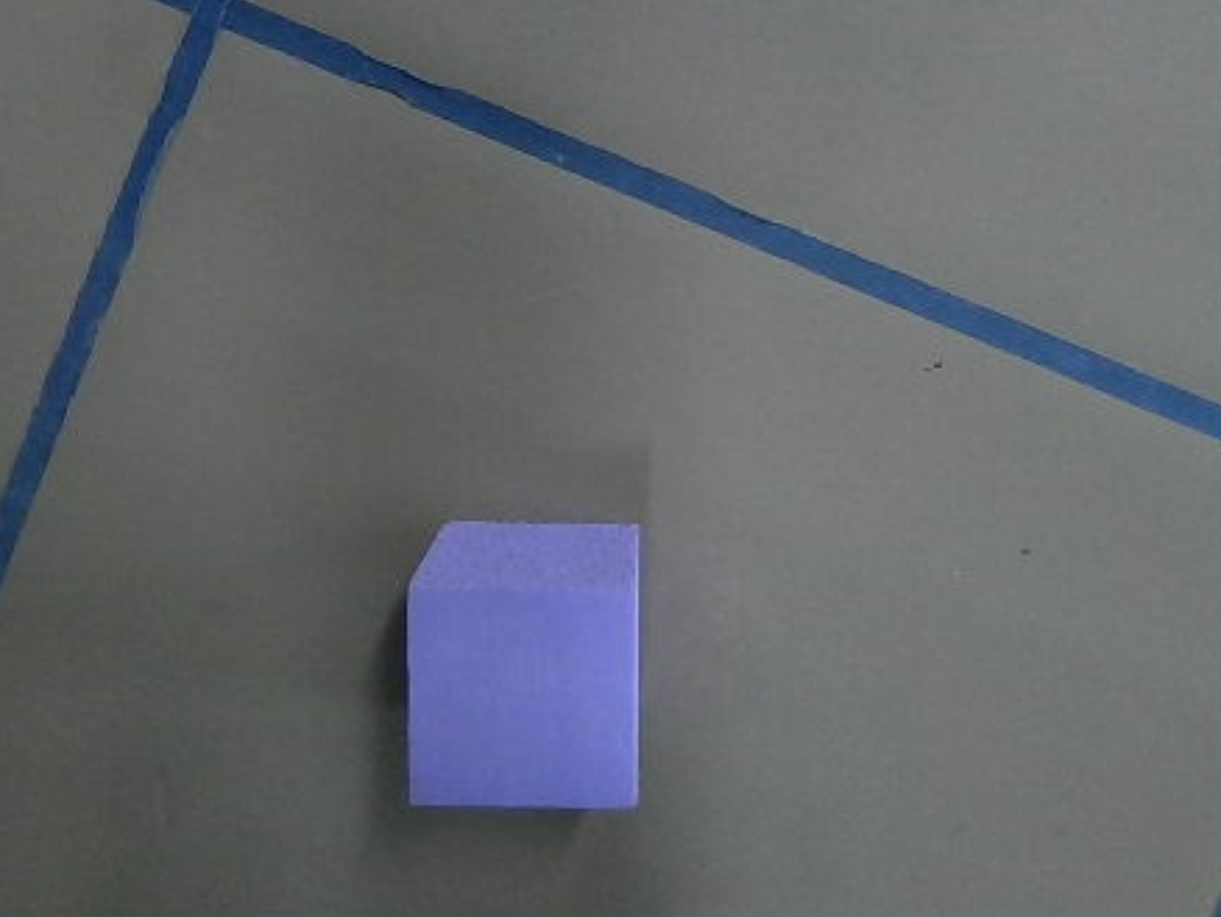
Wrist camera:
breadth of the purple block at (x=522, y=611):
6 centimeters
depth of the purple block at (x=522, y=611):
34 centimeters
